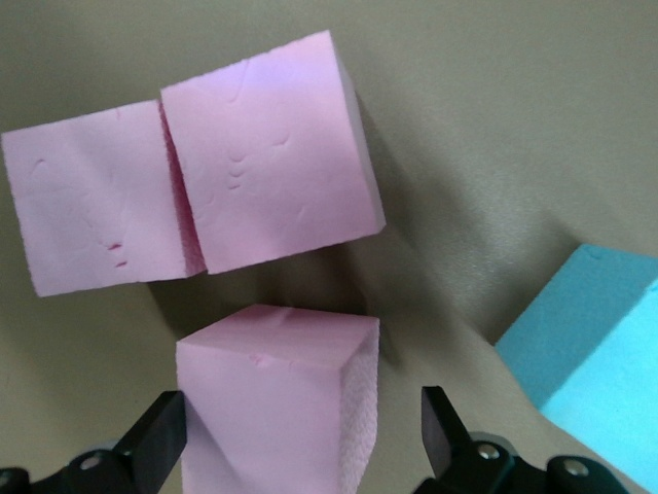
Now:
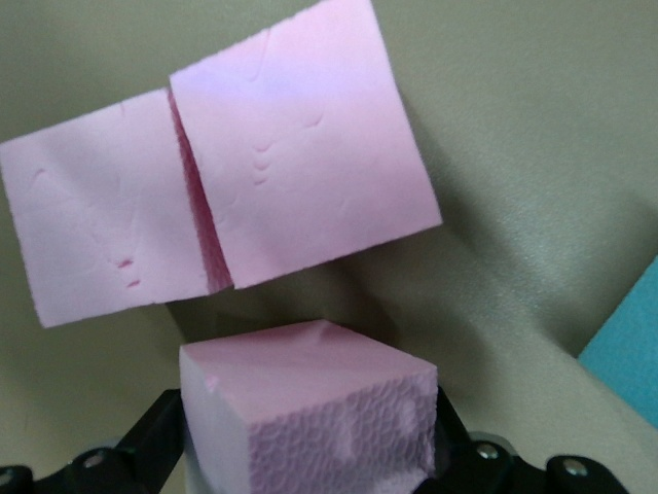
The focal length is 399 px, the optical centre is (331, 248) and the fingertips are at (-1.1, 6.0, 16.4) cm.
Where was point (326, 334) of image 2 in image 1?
[288, 318]
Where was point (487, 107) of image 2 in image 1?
[437, 128]
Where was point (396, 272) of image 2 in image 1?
[355, 260]
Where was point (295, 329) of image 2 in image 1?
[260, 310]
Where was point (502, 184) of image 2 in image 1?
[444, 195]
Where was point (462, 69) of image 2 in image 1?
[418, 93]
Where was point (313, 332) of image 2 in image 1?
[277, 316]
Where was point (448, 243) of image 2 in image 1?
[395, 241]
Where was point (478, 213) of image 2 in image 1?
[422, 218]
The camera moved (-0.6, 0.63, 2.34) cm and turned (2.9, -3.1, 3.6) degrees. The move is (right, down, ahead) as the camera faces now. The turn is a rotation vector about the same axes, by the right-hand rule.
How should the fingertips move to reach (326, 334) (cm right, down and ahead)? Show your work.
In image 1: (288, 318)
Lens distortion: small, but the point shifts too little to triangulate reliably
Depth: about 15.1 cm
Right of the camera = (x - centre x) * depth / focal length = (326 - 331) * 15.1 / 399 = -0.2 cm
Down from the camera = (y - centre y) * depth / focal length = (334 - 248) * 15.1 / 399 = 3.3 cm
Offset = (right, down, depth) - fingertips = (-0.2, 3.3, 15.1) - (-1.1, 6.0, 16.4) = (0.9, -2.7, -1.3) cm
Is that point where the fingertips would close? no
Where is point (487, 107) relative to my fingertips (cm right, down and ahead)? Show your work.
In image 1: (437, 128)
Lens distortion: small
Without the rotation = (437, 128) rotated by (-2.9, 3.1, -3.6) degrees = (452, 141)
Disparity in x = 452 - 487 = -35 px
Pixels from centre = 452 - 331 = 121 px
Depth = (focal length * move right - pixels from centre * move ahead) / disparity = (399 * (-0.6) - 121 * 2.34) / (-35) = (-239.4 - 283.14) / (-35) = -522.54 / (-35) = 14.9 cm
Right of the camera = (x - centre x) * depth / focal length = (487 - 331) * 14.9 / 399 = 5.8 cm
Down from the camera = (y - centre y) * depth / focal length = (107 - 248) * 14.9 / 399 = -5.3 cm
Offset = (right, down, depth) - fingertips = (5.8, -5.3, 14.9) - (-1.1, 6.0, 16.4) = (6.9, -11.3, -1.5) cm
Is that point where the fingertips would close? no
